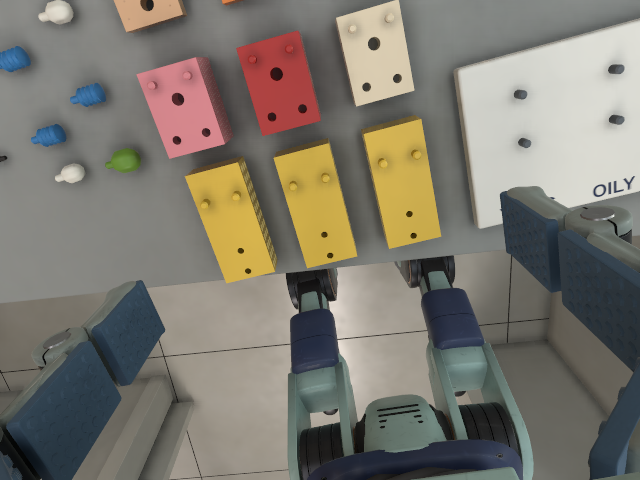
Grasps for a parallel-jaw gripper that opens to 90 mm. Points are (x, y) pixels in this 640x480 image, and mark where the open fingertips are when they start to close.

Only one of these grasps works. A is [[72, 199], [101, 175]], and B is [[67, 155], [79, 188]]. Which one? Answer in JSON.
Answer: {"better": "B", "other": "slips"}

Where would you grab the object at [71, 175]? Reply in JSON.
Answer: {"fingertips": [[60, 157], [86, 190]]}

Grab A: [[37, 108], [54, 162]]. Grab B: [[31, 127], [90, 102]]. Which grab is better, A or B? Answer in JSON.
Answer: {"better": "A", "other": "slips"}

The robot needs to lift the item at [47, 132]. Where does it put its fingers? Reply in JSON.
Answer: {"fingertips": [[41, 115], [60, 154]]}

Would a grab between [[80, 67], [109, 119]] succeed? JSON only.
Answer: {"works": true}

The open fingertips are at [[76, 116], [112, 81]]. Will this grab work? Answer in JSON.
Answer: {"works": true}

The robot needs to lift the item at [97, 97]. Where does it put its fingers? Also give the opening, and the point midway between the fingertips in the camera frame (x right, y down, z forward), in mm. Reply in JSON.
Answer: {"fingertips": [[80, 74], [99, 115]], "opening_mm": 39, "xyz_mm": [-220, -138, 420]}

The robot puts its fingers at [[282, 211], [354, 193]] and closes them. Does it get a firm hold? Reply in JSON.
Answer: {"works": true}

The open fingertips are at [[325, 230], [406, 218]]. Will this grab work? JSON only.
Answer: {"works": false, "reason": "finger_hits_object"}

